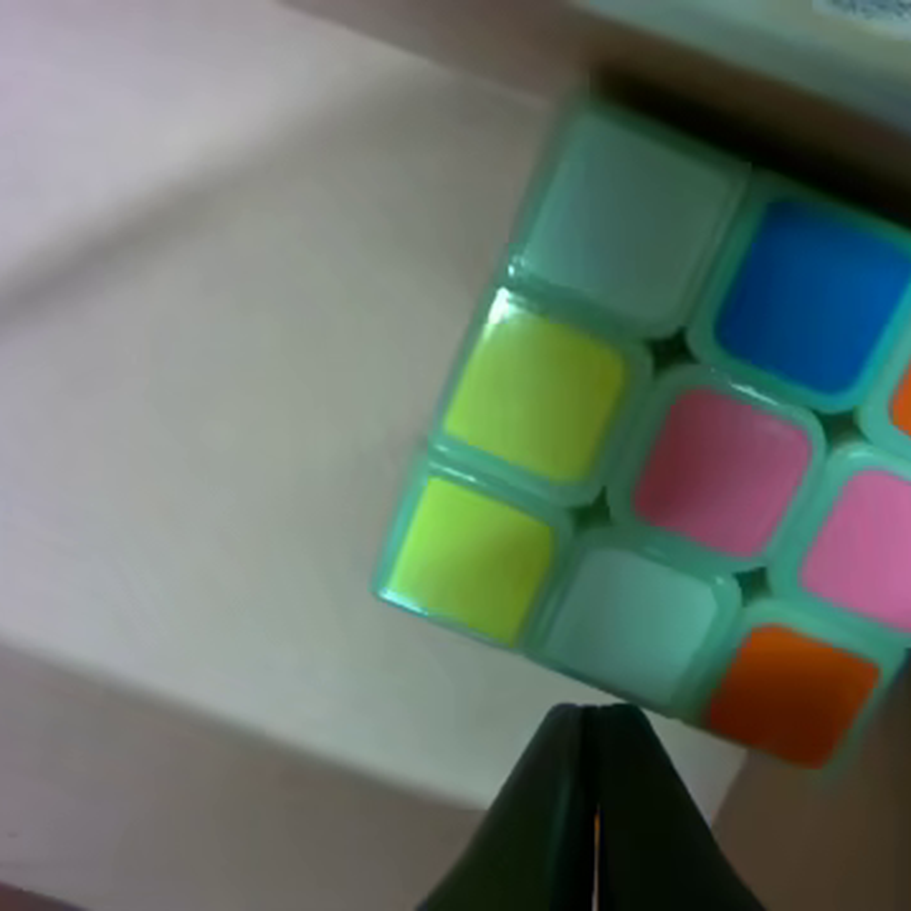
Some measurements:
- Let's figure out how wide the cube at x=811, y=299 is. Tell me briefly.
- roughly 1.8 centimeters
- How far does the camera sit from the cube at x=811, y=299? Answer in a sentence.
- The cube at x=811, y=299 sits about 7.7 centimeters away.
